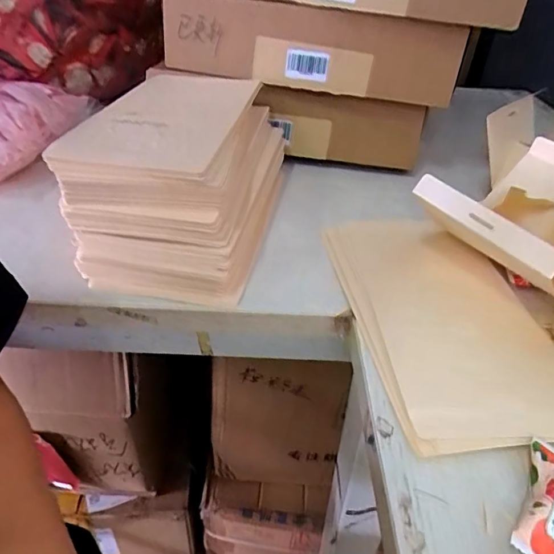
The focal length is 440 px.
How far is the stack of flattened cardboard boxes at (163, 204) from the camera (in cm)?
44.3
